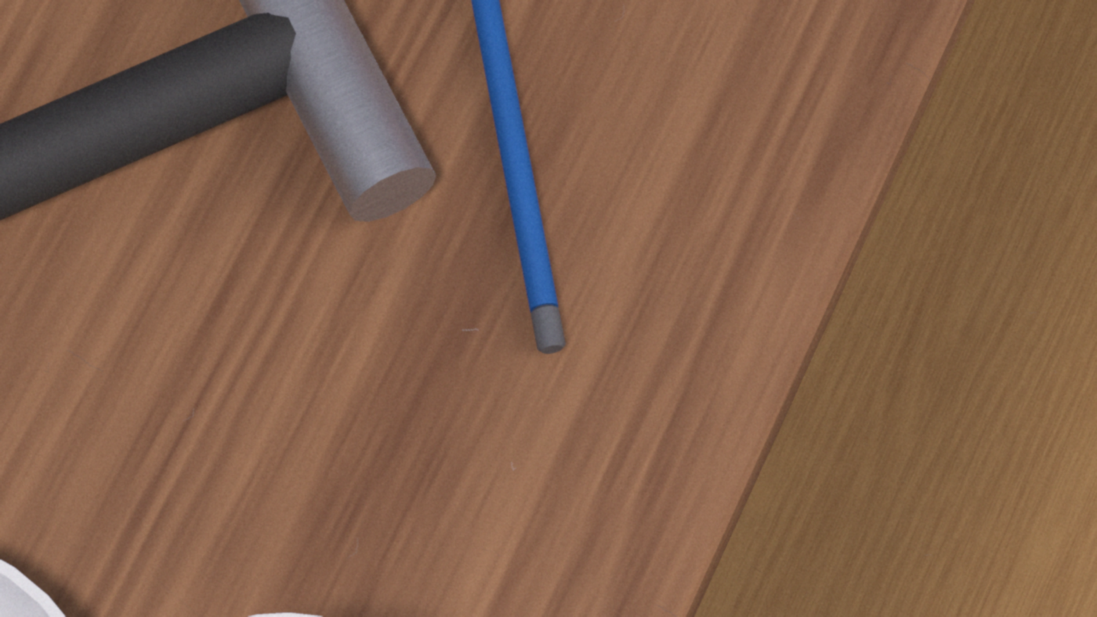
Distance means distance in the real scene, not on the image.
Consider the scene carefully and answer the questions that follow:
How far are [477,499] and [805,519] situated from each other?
968mm

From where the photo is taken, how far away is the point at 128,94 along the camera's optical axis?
0.984m

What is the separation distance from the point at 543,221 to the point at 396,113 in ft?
0.172

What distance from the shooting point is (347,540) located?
3.155 ft

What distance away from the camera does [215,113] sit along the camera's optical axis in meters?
0.992

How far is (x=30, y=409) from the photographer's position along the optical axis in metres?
0.975

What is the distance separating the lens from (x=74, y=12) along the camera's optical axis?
102.2 cm

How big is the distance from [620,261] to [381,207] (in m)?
0.069

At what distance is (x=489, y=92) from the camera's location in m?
1.008

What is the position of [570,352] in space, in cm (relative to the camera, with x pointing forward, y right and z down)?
(98.3, 0.6, 1.2)

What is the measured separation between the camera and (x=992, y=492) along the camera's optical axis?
192.6 centimetres

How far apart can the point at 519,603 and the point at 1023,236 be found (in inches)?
42.21

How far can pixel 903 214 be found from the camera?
1.988 m

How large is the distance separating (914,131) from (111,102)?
23.6 cm

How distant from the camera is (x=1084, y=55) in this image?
2027 millimetres

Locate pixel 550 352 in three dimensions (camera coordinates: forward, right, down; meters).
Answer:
(0.981, 0.001, 0.012)

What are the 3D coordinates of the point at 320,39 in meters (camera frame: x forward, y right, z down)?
(0.990, -0.064, -0.076)

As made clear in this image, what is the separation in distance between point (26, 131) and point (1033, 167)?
110.5cm
